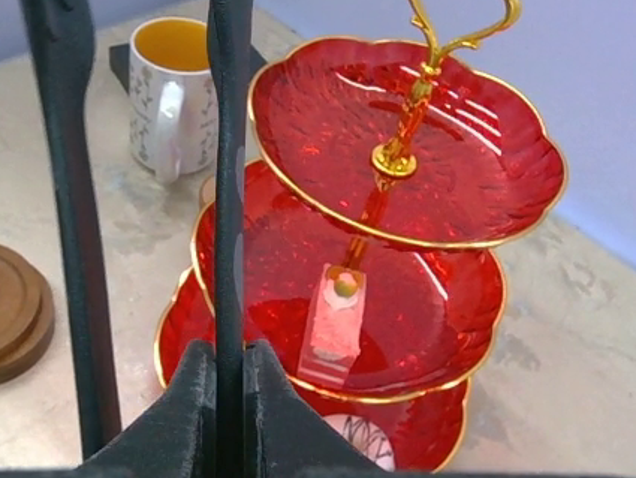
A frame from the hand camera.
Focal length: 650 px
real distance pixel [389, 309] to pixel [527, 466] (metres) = 0.204
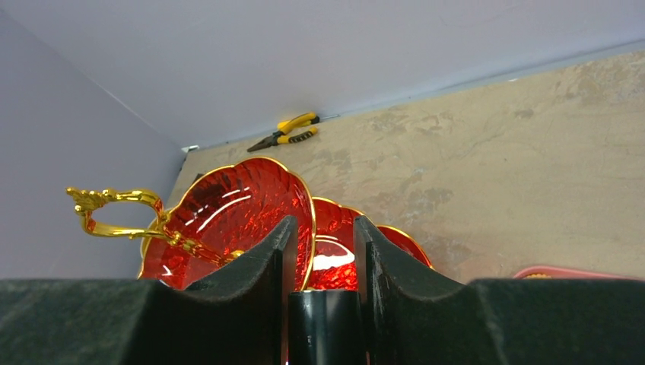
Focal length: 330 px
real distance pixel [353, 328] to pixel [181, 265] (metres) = 0.194
